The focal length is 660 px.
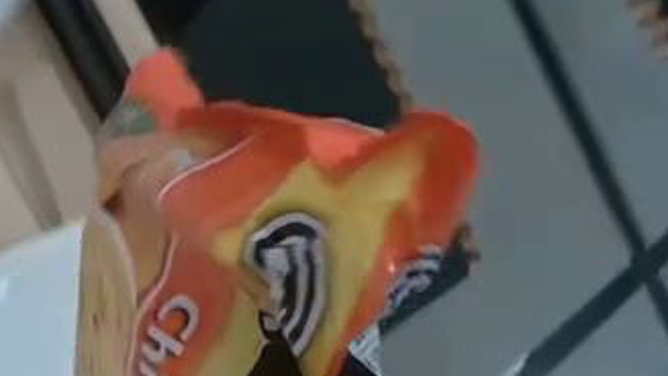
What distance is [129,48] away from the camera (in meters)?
0.315

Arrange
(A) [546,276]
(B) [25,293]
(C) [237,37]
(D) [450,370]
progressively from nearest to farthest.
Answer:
(B) [25,293] < (C) [237,37] < (D) [450,370] < (A) [546,276]

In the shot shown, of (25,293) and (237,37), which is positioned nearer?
(25,293)

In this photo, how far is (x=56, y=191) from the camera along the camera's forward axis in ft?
0.960

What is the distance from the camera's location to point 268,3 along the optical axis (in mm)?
1215

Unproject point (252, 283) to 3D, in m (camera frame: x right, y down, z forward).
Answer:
(-0.012, 0.014, 0.097)

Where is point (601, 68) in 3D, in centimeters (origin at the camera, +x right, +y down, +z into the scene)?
(71.5, -31.8, 197.0)

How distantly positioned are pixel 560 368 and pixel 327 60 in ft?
3.346

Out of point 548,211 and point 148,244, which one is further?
point 548,211

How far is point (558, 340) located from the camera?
68.83 inches

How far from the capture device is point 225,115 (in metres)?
0.124

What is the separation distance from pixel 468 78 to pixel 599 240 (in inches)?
23.17

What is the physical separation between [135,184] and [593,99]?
1964 millimetres

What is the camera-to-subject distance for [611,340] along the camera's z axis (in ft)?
6.097

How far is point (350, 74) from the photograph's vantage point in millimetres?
1311

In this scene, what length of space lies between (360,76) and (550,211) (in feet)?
2.428

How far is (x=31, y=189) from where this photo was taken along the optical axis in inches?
11.29

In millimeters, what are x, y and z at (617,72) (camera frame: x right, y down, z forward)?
(771, -311, 2005)

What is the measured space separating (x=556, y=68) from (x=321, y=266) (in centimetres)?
189.7

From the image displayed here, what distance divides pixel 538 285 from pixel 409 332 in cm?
42.4

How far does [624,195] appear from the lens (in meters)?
1.961

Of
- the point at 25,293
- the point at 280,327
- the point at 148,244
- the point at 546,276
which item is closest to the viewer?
the point at 280,327

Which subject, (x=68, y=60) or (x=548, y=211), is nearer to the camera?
(x=68, y=60)
